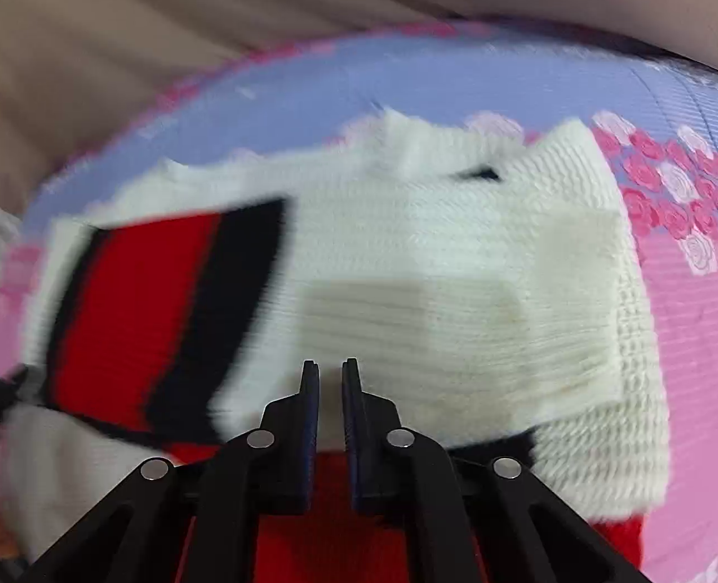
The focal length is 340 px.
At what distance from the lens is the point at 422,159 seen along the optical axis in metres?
0.212

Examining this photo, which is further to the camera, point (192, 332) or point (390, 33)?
point (390, 33)

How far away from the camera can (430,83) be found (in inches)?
10.17

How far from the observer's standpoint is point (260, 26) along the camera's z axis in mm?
341

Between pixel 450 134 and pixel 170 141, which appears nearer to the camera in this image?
pixel 450 134

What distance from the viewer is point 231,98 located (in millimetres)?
340

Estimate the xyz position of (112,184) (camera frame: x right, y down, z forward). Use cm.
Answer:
(-30.3, -13.5, 33.2)

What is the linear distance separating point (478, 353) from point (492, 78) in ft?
0.830

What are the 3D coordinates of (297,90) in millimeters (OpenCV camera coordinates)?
(-59, -205, 304)

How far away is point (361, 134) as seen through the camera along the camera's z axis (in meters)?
0.242

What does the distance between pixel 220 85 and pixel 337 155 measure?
292 millimetres

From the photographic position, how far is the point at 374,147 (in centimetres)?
23.1

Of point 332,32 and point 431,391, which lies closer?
point 431,391

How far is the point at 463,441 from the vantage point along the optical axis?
0.116 m

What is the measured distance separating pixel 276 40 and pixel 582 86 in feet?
1.258

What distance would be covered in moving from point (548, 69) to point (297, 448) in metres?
0.355

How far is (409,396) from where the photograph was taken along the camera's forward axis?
13.0 cm
